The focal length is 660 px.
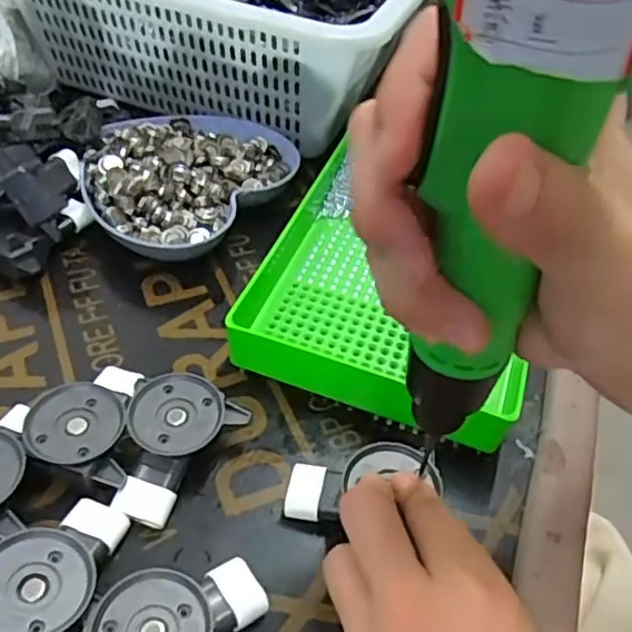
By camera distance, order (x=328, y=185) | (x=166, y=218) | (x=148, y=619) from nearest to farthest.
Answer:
(x=148, y=619), (x=166, y=218), (x=328, y=185)

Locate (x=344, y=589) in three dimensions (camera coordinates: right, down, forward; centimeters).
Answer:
(1.0, 9.4, 22.6)

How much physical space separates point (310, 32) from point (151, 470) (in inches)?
10.18

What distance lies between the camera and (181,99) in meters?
0.483

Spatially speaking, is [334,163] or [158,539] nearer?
[158,539]

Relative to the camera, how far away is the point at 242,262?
0.415 meters

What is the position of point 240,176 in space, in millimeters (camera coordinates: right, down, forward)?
(-50, -93, 435)

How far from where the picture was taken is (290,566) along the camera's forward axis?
11.21 inches

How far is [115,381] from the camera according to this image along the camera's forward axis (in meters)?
0.330

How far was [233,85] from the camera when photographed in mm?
452

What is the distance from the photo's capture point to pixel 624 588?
0.497 m

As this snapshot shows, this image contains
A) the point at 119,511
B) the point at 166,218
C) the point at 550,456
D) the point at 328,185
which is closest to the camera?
the point at 119,511

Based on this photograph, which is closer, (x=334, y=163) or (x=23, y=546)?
(x=23, y=546)

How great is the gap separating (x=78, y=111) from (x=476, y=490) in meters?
0.344

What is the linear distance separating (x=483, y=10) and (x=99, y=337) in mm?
291

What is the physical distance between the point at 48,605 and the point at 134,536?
50 mm

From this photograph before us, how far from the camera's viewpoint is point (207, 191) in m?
0.422

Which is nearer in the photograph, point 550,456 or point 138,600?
point 138,600

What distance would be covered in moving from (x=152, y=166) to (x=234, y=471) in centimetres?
21.2

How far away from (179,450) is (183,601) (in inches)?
2.59

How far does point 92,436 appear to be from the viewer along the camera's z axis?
29.3cm

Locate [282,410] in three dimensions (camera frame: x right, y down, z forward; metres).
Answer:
(-0.018, 0.049, 0.339)

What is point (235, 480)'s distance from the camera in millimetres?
311
